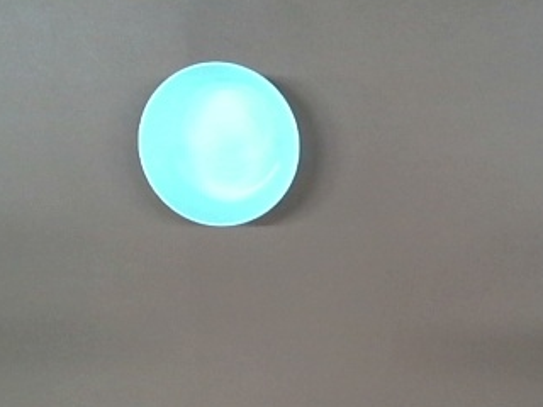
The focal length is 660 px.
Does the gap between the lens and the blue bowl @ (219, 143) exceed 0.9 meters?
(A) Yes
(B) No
B
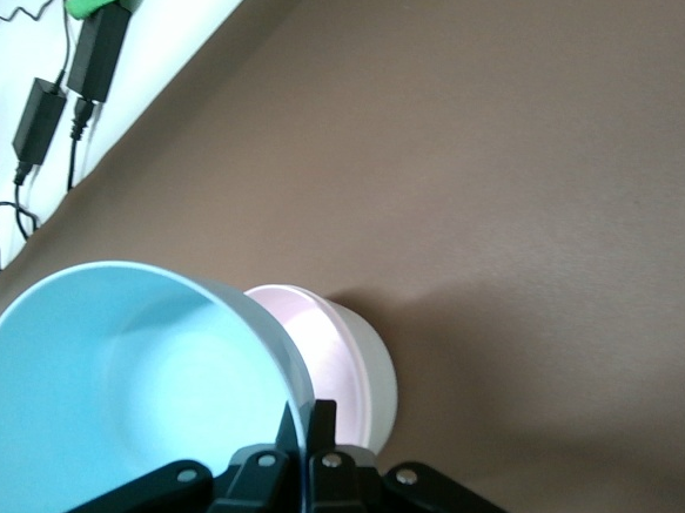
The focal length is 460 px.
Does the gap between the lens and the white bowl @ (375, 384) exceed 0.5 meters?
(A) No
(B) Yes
A
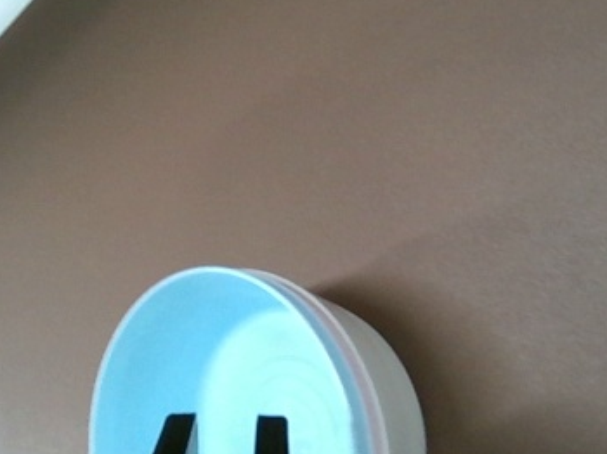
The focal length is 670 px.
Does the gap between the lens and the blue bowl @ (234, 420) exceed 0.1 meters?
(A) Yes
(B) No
A
